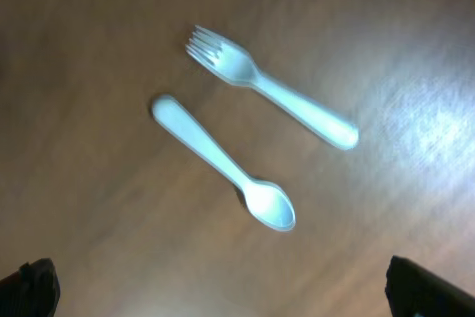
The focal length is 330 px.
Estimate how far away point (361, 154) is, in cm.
28.6
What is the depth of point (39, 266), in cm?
8.8
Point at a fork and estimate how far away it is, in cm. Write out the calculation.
Pixel: (222, 56)
Edges: (192, 37), (355, 145)
Size in the image = √((355 − 192)² + (145 − 37)²) = 196 px
Real size ≈ 16.1 cm
Distance from the camera = focal length × real size / size in the image = 330 × 16.1 / 196 = 27.1 cm
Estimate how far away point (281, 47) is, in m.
0.255
